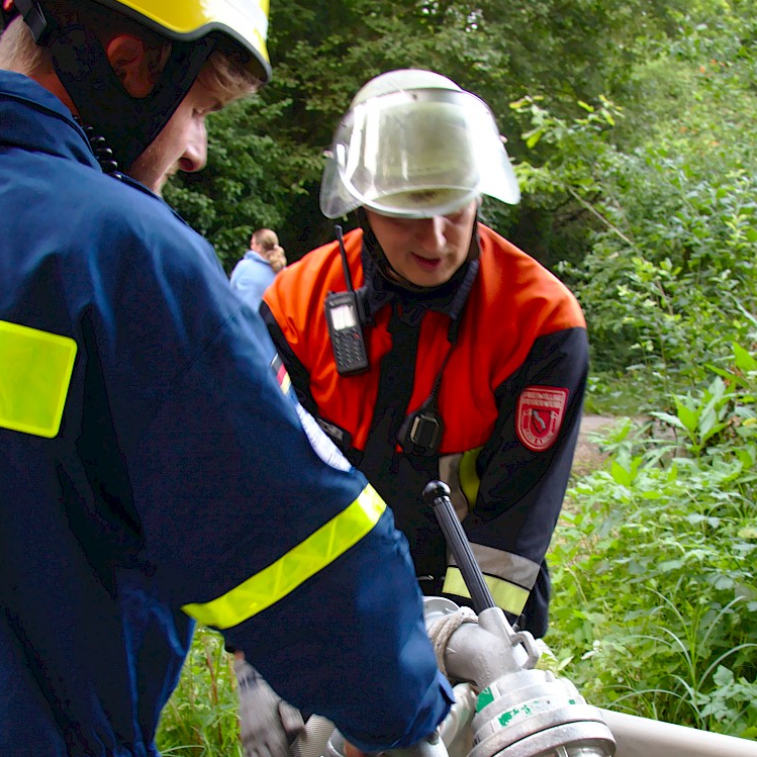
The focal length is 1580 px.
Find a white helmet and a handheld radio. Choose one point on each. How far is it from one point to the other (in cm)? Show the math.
White helmet: pixel (414, 151), depth ≈ 241.0 cm
Handheld radio: pixel (346, 323), depth ≈ 257.8 cm
Difference in the image plane ≈ 26.7 cm
Depth difference = 257.8 - 241.0 = 16.8 cm
Straight-line distance = √(difference in the image plane² + depth difference²) = √(26.7² + 16.8²) = 31.5 cm
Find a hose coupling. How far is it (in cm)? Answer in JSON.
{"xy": [532, 737], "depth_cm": 180.2}
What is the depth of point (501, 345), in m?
2.556
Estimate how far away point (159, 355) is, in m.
1.369
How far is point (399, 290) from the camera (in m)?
2.571
